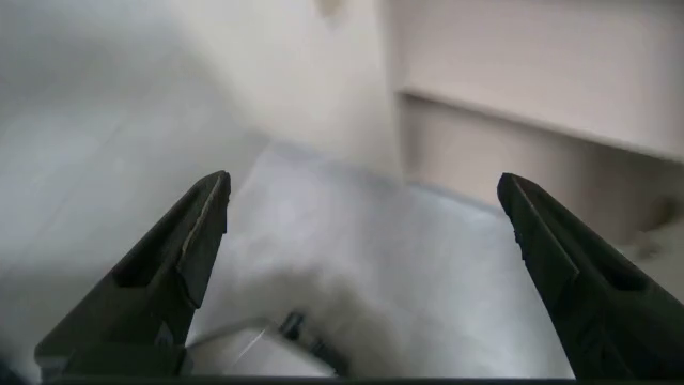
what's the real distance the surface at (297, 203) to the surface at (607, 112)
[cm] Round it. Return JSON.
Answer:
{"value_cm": 66}
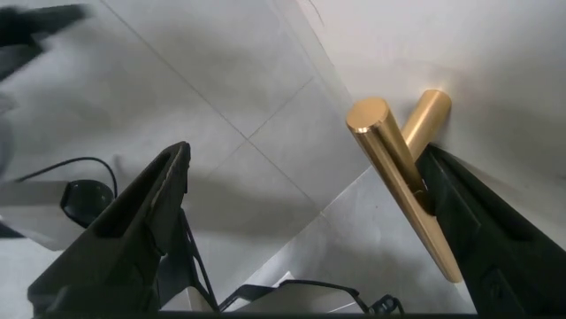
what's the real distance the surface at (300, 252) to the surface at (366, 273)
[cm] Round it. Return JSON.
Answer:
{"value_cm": 23}
